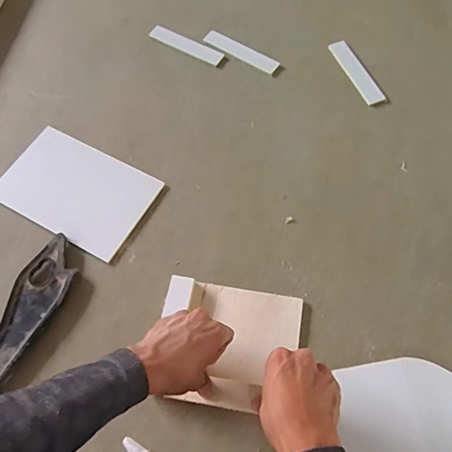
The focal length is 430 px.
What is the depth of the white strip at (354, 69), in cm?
76.2
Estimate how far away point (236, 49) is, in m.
0.785
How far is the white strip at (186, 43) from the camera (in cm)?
79.3
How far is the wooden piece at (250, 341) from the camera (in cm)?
54.3
